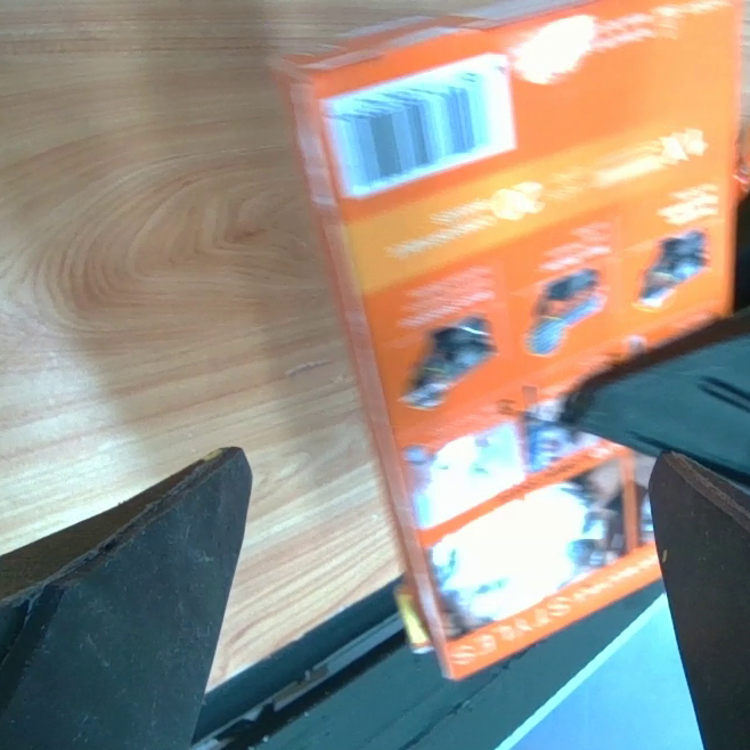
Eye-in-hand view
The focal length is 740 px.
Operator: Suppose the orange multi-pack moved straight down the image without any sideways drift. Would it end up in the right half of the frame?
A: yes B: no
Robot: A
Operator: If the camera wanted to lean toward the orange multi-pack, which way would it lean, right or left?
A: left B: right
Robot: B
